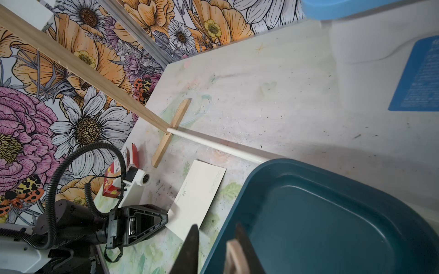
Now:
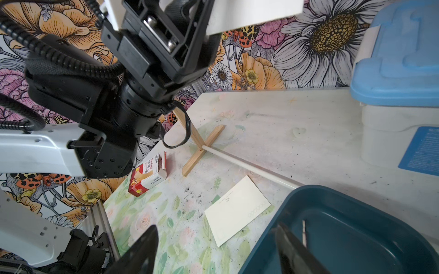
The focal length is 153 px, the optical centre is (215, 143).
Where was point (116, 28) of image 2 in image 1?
moved
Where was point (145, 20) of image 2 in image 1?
moved
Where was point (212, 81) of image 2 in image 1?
[174, 47]
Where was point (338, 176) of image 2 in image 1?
[313, 135]
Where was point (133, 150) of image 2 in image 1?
moved
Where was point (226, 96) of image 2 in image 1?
[191, 62]
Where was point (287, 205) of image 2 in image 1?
[246, 190]
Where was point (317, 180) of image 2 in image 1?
[290, 146]
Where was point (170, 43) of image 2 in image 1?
moved
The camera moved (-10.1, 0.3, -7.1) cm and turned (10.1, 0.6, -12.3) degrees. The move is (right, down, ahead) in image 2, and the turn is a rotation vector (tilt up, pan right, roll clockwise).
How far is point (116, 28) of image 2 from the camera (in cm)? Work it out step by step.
Match in image 1: it moved, so can't triangulate
Estimated depth ≈ 11.9 cm
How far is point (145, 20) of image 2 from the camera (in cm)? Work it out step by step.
Match in image 1: it moved, so can't triangulate
Estimated depth ≈ 11.7 cm
